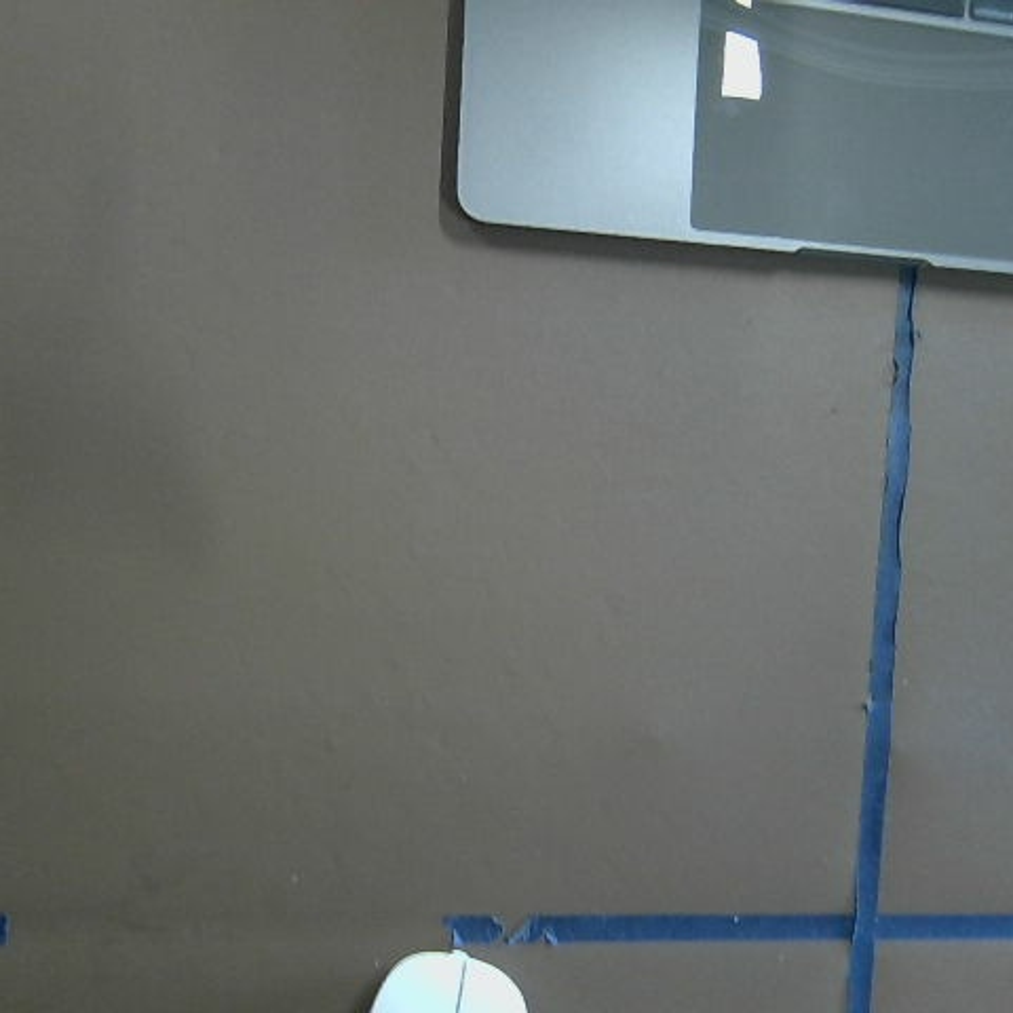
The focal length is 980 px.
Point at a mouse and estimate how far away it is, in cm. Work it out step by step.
Position in the image: (429, 982)
Endpoints: (385, 981), (509, 981)
Apparent span = 509 - 385 = 124 px
Real span ~ 4.3 cm
Depth = focal length * real span / apparent span = 980 * 4.3 / 124 = 34.0 cm
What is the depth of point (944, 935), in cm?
37.5
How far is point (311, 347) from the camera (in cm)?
33.7
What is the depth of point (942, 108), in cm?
36.9
